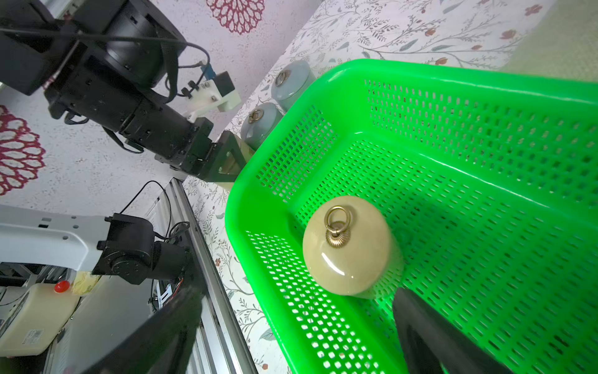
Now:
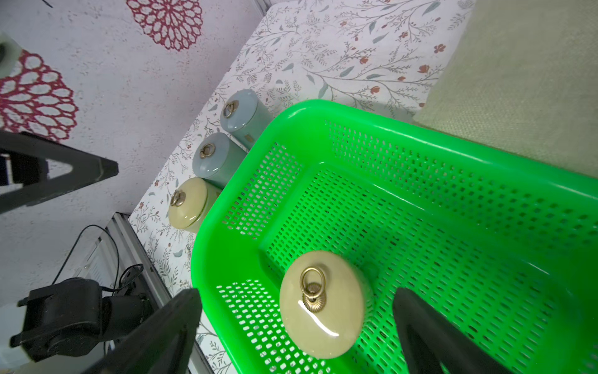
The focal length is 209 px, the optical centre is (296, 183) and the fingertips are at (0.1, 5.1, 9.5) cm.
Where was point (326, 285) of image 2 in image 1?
[351, 225]
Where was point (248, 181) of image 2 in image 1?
[283, 141]
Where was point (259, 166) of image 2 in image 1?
[294, 128]
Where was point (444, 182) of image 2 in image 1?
[531, 143]
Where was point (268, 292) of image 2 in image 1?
[293, 250]
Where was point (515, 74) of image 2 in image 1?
out of view
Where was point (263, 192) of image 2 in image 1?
[297, 155]
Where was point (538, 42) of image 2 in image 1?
out of view
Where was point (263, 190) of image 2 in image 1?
[297, 153]
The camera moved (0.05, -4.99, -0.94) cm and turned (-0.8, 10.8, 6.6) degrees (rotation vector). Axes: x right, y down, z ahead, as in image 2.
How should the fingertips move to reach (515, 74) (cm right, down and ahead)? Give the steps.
In image 1: out of view, so can't triangulate
Estimated depth ≈ 16.5 cm
Right of the camera ≈ 17.4 cm
Down from the camera ≈ -8.0 cm
Offset = (right, down, depth) - fingertips = (17.4, -8.0, 16.5) - (0.1, 5.1, 9.5) = (17.3, -13.1, 7.0) cm
Would closing now pinch that exact spot? no
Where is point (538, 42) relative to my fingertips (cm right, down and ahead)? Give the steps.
In image 1: out of view, so can't triangulate
Estimated depth ≈ 16.0 cm
Right of the camera ≈ 18.6 cm
Down from the camera ≈ -10.1 cm
Offset = (right, down, depth) - fingertips = (18.6, -10.1, 16.0) - (0.1, 5.1, 9.5) = (18.5, -15.2, 6.5) cm
Would closing now pinch that exact spot? no
